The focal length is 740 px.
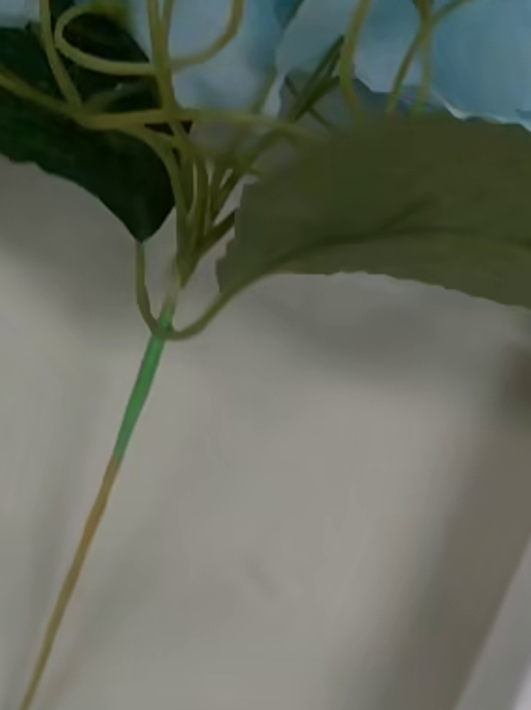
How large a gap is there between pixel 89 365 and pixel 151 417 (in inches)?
0.88

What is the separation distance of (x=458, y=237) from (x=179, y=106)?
0.055 m

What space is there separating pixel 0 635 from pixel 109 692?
0.037 meters

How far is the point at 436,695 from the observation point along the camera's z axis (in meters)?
0.213

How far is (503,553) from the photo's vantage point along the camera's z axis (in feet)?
0.672

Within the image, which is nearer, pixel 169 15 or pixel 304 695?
pixel 169 15

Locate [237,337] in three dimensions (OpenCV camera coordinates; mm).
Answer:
(-8, -5, 201)

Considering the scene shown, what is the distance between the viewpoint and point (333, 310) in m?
0.198

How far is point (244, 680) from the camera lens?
0.216 m

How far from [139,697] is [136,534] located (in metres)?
0.053

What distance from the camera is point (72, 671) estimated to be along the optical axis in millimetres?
220

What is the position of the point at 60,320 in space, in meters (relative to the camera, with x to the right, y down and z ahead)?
(-0.056, -0.009, 0.203)

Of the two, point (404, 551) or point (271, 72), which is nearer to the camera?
point (271, 72)

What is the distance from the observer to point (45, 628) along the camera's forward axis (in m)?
0.218

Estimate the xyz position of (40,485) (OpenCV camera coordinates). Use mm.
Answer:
(-64, 38, 211)

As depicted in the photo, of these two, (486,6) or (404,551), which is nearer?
(486,6)

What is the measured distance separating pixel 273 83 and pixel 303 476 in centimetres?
10.9

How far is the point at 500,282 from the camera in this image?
0.438 feet

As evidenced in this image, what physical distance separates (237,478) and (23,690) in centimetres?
9.6

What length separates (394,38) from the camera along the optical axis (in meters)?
0.131

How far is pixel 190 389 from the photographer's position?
204 millimetres
